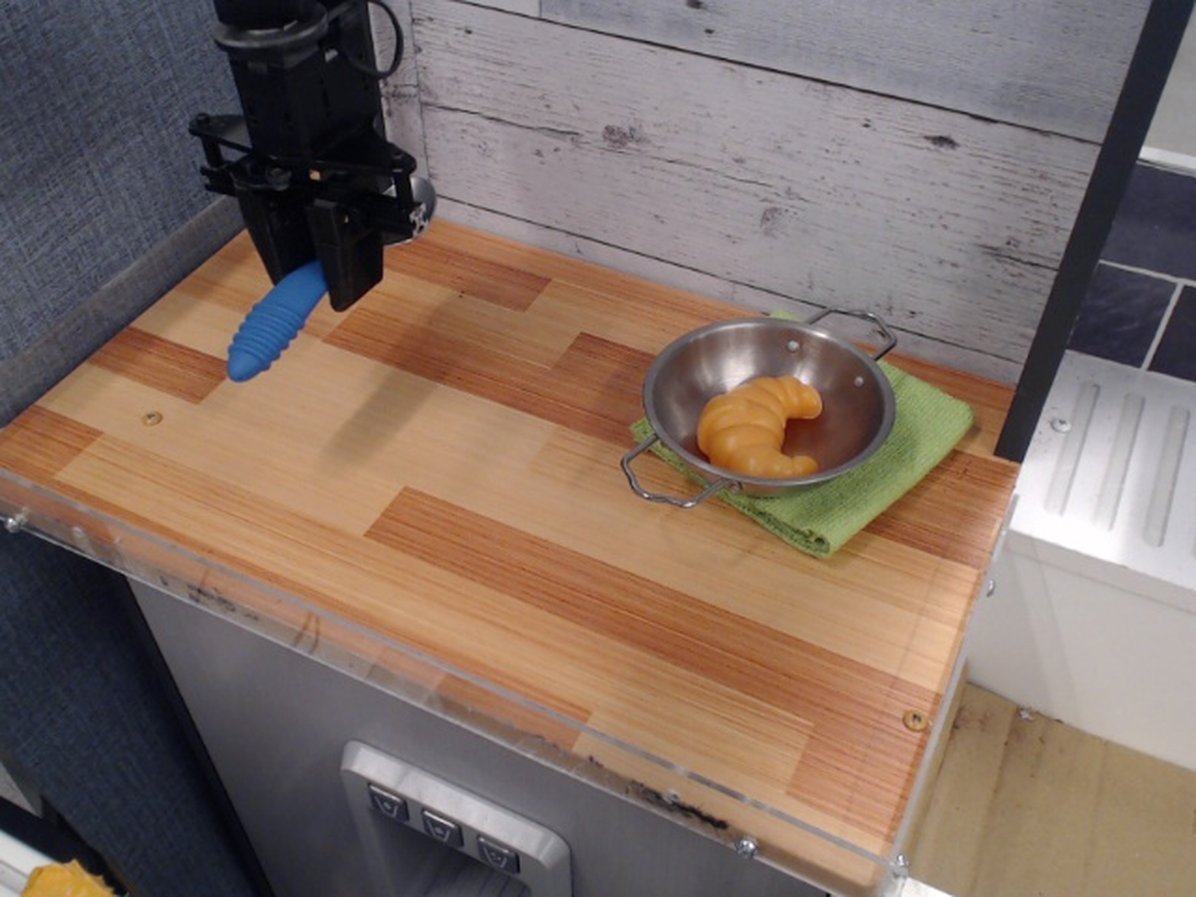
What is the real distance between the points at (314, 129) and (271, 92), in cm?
1.9
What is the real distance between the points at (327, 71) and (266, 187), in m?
0.054
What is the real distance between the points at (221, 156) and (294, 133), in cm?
5.8
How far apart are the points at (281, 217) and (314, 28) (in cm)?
8.3
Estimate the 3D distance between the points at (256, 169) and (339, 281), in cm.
5.3
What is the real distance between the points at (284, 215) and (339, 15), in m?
0.082
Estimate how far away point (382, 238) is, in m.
0.451
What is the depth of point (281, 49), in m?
0.386
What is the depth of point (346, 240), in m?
0.428
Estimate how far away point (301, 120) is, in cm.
40.6
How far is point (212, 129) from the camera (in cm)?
43.8
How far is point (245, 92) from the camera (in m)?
0.408
